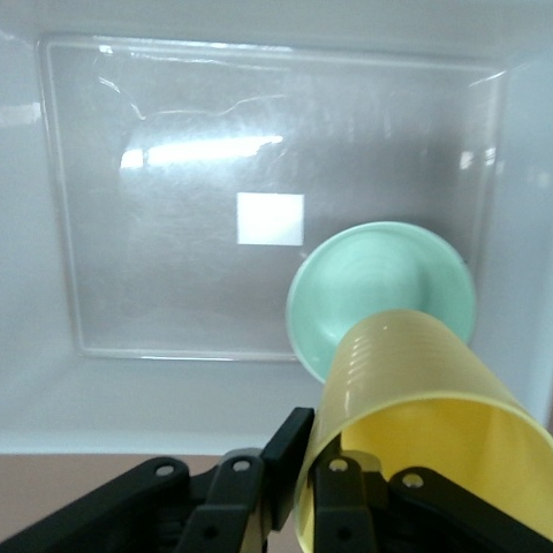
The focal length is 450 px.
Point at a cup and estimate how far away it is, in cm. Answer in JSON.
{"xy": [485, 446], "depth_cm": 17.8}
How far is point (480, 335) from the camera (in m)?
0.333
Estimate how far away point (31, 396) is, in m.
0.272
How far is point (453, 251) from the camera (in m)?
0.309
